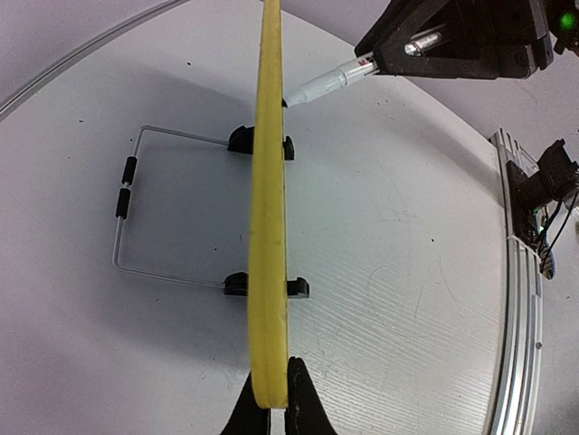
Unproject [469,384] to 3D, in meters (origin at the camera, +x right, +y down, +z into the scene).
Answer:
(0.220, 0.203, 0.277)

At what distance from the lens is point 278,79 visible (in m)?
0.074

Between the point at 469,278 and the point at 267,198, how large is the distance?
1.308 feet

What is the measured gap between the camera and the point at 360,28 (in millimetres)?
547

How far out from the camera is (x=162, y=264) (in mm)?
252

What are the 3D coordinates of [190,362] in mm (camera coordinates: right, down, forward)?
(-73, 121, 220)

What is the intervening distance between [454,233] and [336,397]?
0.275 m

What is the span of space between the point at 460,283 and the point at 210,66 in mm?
449

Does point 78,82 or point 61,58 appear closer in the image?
point 78,82

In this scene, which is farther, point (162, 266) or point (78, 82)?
point (78, 82)

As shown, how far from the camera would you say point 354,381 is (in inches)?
9.81

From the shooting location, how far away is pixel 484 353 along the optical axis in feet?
0.995

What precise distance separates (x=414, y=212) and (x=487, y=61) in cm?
26.8

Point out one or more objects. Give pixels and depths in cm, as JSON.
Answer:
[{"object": "whiteboard", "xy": [362, 227], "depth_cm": 33.7}]

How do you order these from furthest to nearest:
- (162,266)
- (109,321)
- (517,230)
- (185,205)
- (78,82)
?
(517,230) → (78,82) → (185,205) → (162,266) → (109,321)

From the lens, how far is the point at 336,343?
10.38 inches

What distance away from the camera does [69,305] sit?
8.18 inches

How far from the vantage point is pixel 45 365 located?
177mm
